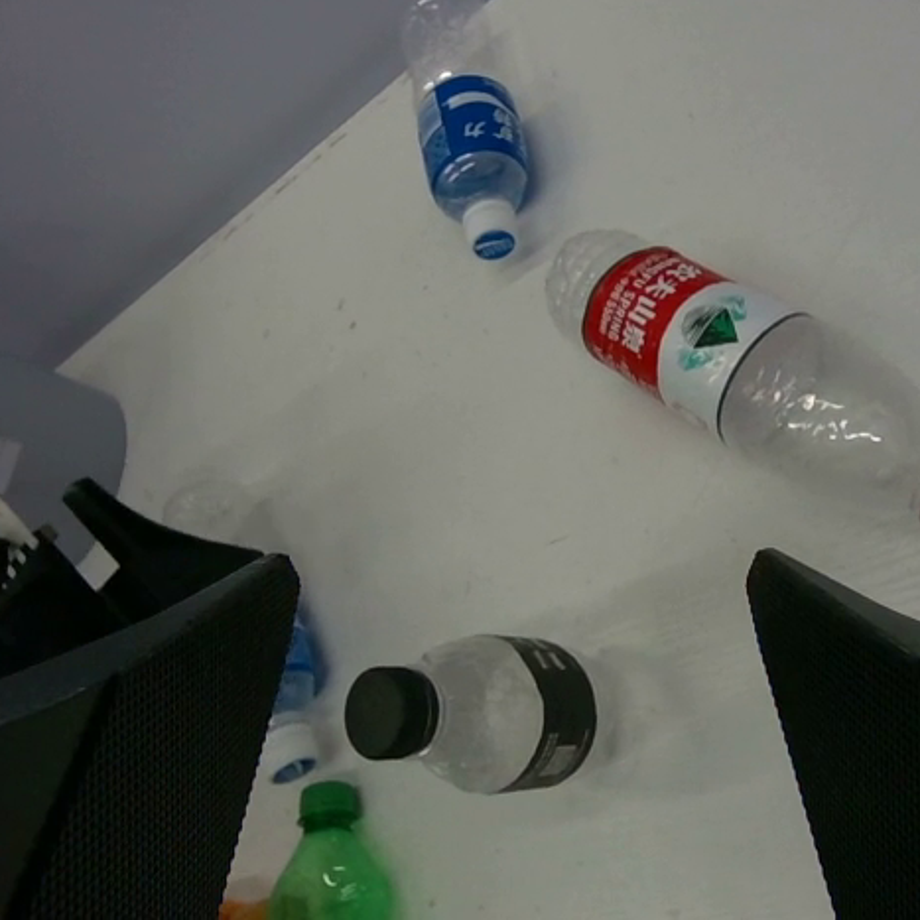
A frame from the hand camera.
Operator: Is the dark cap at column 393, row 702 or the red label located farther from the gripper's fingertips?
Robot: the red label
Operator: Moving left or right — which one takes the gripper away from the bottle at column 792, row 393?
Robot: left
Operator: In this photo, which way must the dark cap at column 393, row 702 travel vertically to reach the bottle: up or down?
Robot: up
